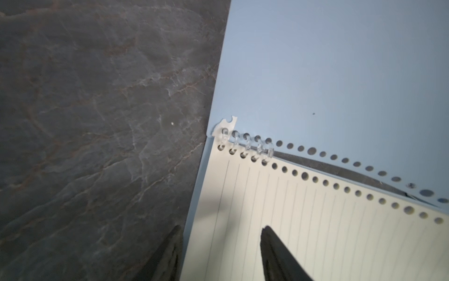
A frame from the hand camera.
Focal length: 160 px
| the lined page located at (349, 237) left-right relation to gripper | right |
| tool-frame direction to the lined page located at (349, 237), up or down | down |
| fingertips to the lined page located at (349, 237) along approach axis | 2.0 cm |
